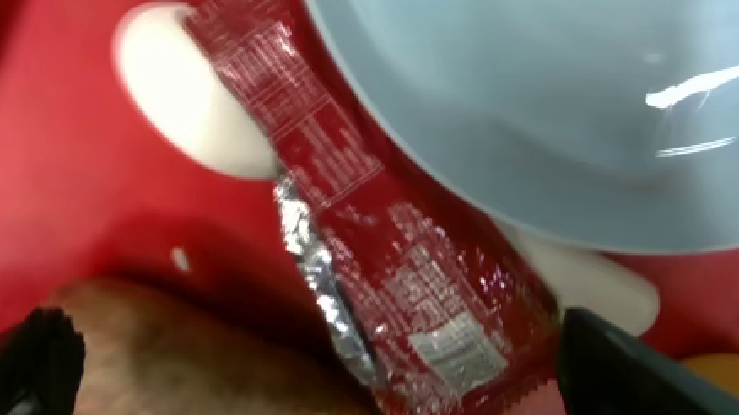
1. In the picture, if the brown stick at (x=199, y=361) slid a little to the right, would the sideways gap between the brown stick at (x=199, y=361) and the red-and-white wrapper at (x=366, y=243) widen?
no
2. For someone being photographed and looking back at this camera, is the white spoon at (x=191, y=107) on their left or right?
right
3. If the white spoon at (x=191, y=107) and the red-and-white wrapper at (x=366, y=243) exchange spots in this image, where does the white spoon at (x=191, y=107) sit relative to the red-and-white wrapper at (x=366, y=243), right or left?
right
